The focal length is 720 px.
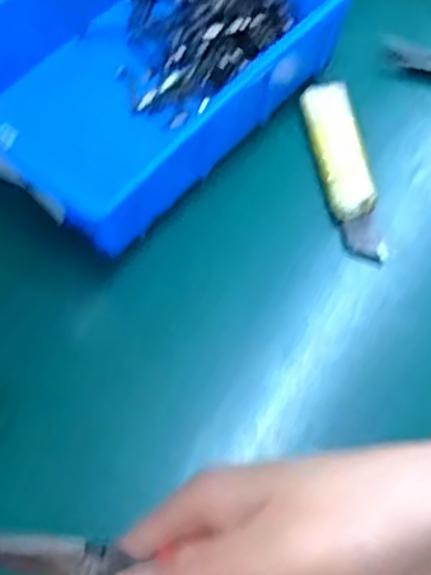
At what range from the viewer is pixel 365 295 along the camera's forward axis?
0.370 metres

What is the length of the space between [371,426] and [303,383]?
38 millimetres

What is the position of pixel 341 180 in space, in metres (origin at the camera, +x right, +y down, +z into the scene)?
(0.067, -0.057, 0.385)

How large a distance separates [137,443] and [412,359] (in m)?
0.142

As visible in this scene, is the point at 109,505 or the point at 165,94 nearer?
the point at 109,505

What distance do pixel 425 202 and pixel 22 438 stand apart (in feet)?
0.793

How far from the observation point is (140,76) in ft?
1.343

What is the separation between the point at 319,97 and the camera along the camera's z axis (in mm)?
406

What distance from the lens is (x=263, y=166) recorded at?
1.301 ft

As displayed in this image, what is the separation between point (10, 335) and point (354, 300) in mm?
176

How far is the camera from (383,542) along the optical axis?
215 mm

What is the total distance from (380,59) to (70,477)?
289 millimetres

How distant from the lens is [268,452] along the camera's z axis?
1.143ft

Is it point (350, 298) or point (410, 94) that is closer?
point (350, 298)

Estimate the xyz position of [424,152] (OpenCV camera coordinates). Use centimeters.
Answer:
(11.4, -7.4, 39.9)

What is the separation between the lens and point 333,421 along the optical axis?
1.157ft

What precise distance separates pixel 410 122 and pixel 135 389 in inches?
8.35

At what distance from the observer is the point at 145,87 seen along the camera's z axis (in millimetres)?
406

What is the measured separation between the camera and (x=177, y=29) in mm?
408

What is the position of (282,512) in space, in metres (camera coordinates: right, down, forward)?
(0.021, 0.069, 0.224)
